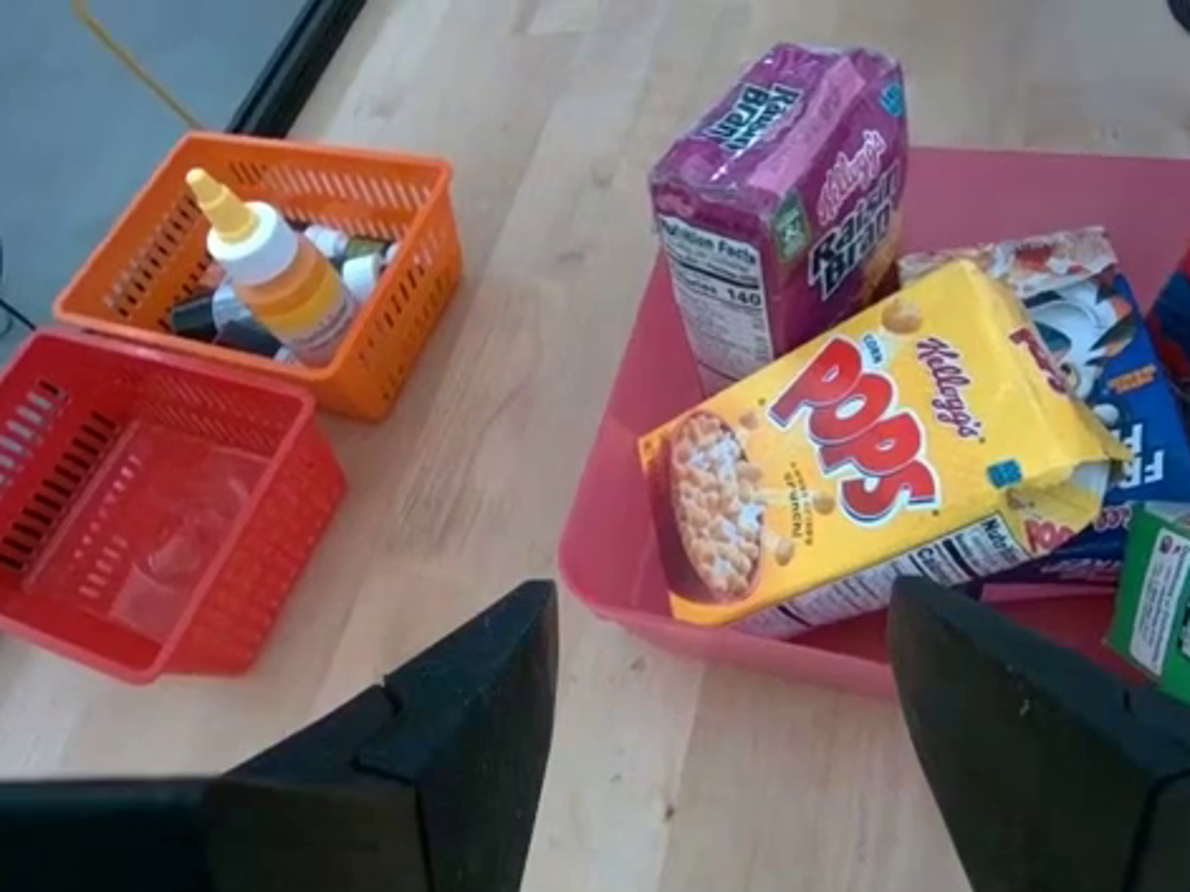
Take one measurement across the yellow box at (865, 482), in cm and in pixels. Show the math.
Actual span ≈ 12.4 cm
Opposite edges: (671, 593), (1057, 373)
Apparent span = √((1057 − 671)² + (593 − 373)²) = 444 px
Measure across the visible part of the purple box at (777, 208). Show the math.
Actual span ≈ 7.6 cm
Opposite edges: (660, 242), (903, 173)
Apparent span = √((903 − 660)² + (242 − 173)²) = 253 px
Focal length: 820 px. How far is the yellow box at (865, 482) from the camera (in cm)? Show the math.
Distance from the camera = focal length × actual span / apparent span = 820 × 12.4 / 444 = 22.9 cm
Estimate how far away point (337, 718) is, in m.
0.068
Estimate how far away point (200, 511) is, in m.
0.349
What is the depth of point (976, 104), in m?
0.377
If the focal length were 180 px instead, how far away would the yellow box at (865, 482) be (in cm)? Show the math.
Distance from the camera = focal length × actual span / apparent span = 180 × 12.4 / 444 = 5.0 cm
